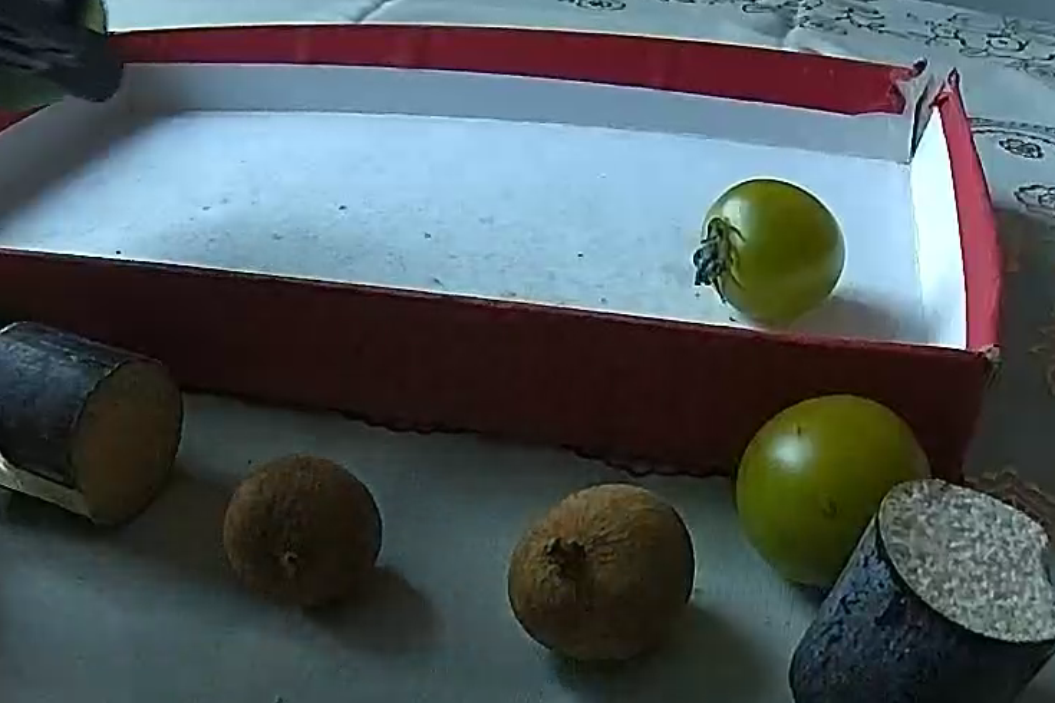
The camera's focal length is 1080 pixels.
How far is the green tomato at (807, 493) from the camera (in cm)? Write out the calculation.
True size ≈ 3.3 cm
Edges: (756, 551), (885, 406)
Size in pixels = √((885 − 756)² + (551 − 406)²) = 194 px
Distance from the camera = focal length × true size / size in pixels = 1080 × 3.3 / 194 = 18.4 cm
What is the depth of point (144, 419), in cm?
19.5
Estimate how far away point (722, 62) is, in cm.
33.4
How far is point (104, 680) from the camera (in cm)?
16.7
